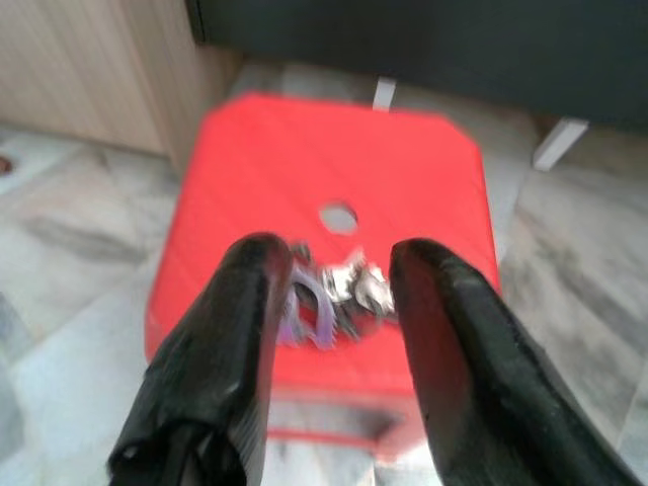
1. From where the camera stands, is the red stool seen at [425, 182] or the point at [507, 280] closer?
Closer: the red stool seen at [425, 182]
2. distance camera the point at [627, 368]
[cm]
I'd estimate 76.9 cm.
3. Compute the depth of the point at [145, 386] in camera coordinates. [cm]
Approximately 6.1 cm.
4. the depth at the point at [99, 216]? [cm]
Roughly 83.5 cm from the viewpoint.
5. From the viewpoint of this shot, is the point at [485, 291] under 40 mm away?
No
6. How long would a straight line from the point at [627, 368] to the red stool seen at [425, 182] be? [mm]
Straight line: 699 mm.
